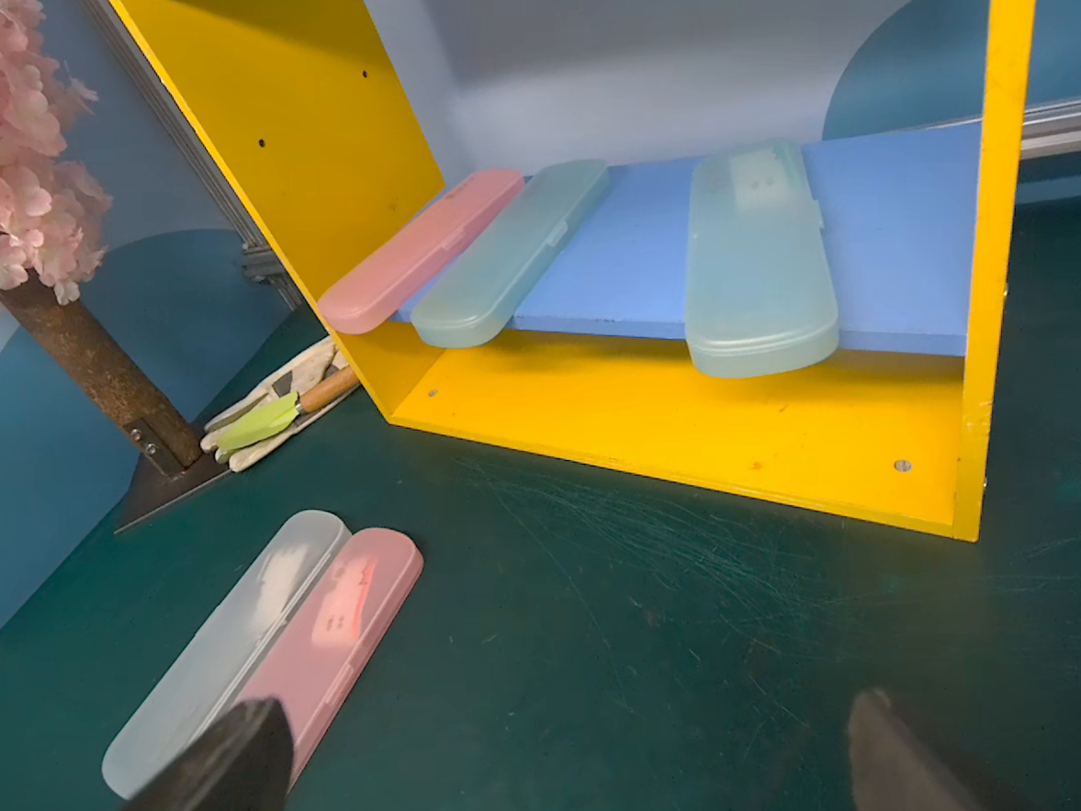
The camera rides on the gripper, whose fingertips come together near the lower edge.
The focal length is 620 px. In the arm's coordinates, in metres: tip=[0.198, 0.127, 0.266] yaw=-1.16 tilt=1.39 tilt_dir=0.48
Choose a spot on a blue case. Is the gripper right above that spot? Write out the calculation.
Blue case: at (484, 284)
Going straight down, the gripper lands: below the picture
Gap right in the picture ≈ -0.095 m
Gap up in the picture ≈ 0.346 m
Picture right, in the arm's axes = (cos(yaw), sin(yaw)) = (cos(-1.16), sin(-1.16)) = (0.399, -0.917)
Picture up, in the arm's axes = (-sin(yaw), cos(yaw)) = (0.917, 0.399)
Move = gap right * picture right + gap up * picture up = -0.095 * (0.399, -0.917) + 0.346 * (0.917, 0.399) = (0.279, 0.225) m
Goal = tip + move = (0.198, 0.127) + (0.279, 0.225) = (0.477, 0.352) m
Distance to move = sqrt(0.279^2 + 0.225^2) = 0.358 m
Lined up (within 0.02 m)? 0.358 >= 0.02, so no
